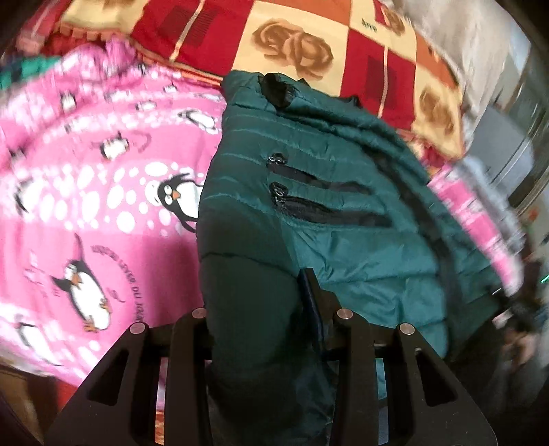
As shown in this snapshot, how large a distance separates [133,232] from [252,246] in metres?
0.085

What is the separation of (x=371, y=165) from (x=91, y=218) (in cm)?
29.5

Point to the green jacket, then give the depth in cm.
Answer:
(329, 192), 17.7 cm

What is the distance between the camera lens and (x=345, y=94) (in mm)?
447

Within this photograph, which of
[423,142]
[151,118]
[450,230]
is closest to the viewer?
[151,118]

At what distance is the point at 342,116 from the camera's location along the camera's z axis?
0.258 m

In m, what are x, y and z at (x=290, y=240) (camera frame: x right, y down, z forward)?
(0.011, 0.009, 0.127)

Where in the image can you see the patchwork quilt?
(295, 38)

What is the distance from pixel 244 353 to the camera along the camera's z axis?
0.063m

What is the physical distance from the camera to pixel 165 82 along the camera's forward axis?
345 millimetres

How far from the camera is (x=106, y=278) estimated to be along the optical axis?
0.099 meters

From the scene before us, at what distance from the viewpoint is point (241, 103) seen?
247 millimetres

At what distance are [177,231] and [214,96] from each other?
1.066 feet

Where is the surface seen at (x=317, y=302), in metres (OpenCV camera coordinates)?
(0.019, 0.032, 0.081)

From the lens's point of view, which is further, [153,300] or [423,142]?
[423,142]

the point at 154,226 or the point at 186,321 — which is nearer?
the point at 186,321

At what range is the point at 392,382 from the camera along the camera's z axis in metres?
0.048

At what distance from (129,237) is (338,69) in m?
0.571

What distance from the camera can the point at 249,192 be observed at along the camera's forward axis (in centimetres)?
12.8
